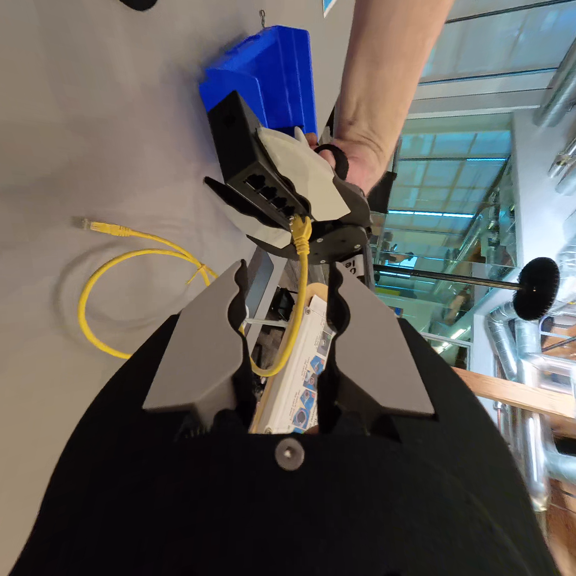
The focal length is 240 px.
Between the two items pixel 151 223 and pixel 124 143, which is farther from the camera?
pixel 151 223

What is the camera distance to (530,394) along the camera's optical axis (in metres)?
2.133

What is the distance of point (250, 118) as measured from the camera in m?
0.145

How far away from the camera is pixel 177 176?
335 millimetres

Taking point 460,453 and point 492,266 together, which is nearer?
point 460,453

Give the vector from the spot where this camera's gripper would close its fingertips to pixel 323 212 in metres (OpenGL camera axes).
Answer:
(0.027, 0.045, -0.039)

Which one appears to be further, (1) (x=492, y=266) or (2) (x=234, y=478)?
(1) (x=492, y=266)

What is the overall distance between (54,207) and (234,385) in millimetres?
268

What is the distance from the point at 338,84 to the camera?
3.522 feet

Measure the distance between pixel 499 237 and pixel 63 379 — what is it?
218.45 inches

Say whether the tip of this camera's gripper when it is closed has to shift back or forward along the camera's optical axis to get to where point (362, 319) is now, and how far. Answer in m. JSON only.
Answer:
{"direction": "back", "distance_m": 0.062}

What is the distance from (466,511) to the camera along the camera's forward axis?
0.140 feet

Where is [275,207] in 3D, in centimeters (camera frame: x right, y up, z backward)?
(-0.9, 5.8, -17.4)

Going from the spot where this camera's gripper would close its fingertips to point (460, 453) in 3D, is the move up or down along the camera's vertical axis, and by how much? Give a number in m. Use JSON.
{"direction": "down", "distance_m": 0.051}

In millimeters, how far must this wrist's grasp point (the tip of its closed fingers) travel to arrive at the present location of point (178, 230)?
267

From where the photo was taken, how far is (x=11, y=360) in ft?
0.692

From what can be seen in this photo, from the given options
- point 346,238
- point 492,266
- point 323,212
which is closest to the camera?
point 323,212

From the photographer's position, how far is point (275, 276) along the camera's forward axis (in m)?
0.702

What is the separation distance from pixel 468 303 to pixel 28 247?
18.152 ft

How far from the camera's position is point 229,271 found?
4.68 inches

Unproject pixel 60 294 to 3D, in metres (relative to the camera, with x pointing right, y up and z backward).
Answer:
(-0.222, -0.006, -0.236)

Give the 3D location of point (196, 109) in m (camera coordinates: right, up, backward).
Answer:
(-0.130, 0.255, -0.345)

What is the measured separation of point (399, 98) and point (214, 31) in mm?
320

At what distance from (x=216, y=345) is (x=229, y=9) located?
0.530m

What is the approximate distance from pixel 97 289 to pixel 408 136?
5.884 m

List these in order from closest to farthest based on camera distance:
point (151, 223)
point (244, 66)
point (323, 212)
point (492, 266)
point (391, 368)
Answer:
1. point (391, 368)
2. point (323, 212)
3. point (151, 223)
4. point (244, 66)
5. point (492, 266)

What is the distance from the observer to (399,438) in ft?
0.184
